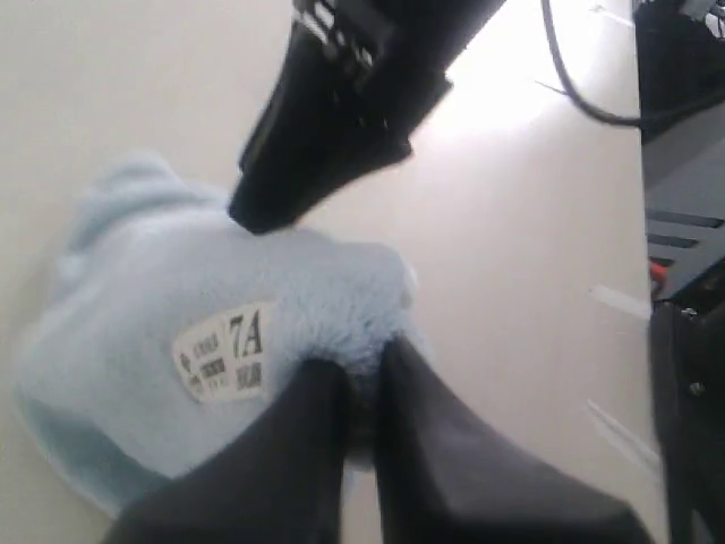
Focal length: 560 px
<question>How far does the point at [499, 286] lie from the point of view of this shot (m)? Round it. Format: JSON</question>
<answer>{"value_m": 0.47}</answer>
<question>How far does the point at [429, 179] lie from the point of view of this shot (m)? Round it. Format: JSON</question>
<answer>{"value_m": 0.53}</answer>
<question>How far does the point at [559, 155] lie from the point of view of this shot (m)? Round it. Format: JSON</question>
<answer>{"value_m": 0.61}</answer>
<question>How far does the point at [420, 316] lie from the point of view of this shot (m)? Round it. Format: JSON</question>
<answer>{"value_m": 0.43}</answer>
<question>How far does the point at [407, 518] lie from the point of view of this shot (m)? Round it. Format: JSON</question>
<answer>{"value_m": 0.07}</answer>
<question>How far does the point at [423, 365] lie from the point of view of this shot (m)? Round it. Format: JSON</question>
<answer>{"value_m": 0.10}</answer>
